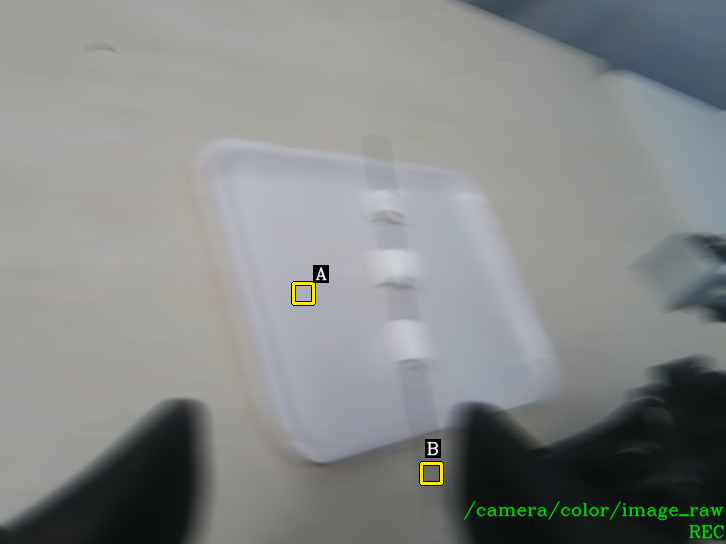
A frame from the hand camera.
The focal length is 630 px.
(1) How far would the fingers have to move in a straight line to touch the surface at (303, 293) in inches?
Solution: Around 9.7 inches.
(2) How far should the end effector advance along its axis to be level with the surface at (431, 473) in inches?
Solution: Around 7.8 inches.
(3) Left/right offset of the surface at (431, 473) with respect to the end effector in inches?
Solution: Right by 2.3 inches.
